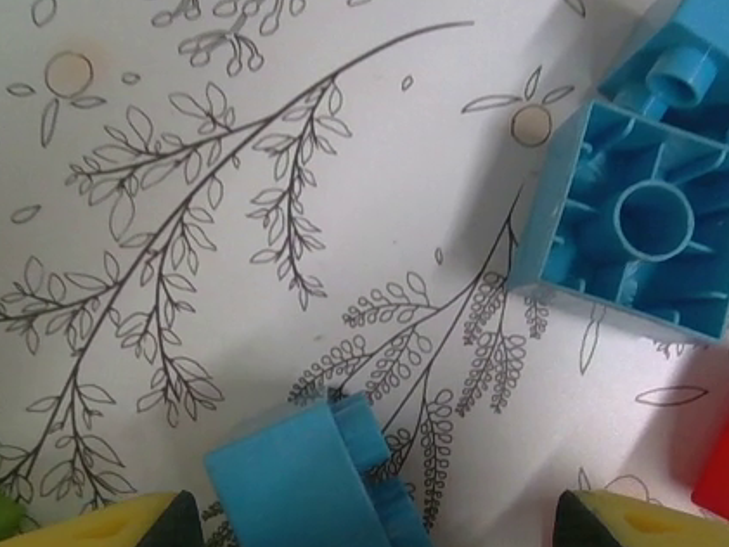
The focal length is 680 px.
1. From where this photo was taken, how far away is the counter at pixel (239, 120)?
12.9 cm
2. From where this photo was taken, how far away is the spot at pixel (241, 173)?
12.8 cm
3. From where this photo was taken, how far away is the spot at pixel (695, 78)?
10.4 cm
4. From where this photo was taken, how far away is the spot at pixel (123, 362)?
12.4 cm
5. From where this photo was taken, how far away is the spot at pixel (677, 236)?
10.9 cm
6. From where this photo was taken, how far away is the spot at pixel (35, 286)?
12.5 cm
